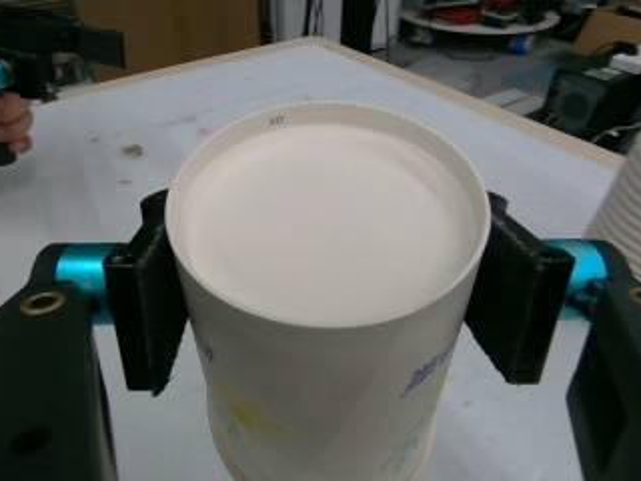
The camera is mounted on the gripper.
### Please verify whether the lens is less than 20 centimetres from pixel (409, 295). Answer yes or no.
Yes.

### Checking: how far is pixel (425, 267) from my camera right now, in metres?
Approximately 0.077 metres.

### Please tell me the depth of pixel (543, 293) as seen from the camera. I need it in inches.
Approximately 3.0 inches.

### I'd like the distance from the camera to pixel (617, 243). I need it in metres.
Approximately 0.238 metres.

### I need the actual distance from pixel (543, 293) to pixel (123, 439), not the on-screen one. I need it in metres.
Approximately 0.198 metres.

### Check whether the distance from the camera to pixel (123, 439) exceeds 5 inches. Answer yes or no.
Yes.

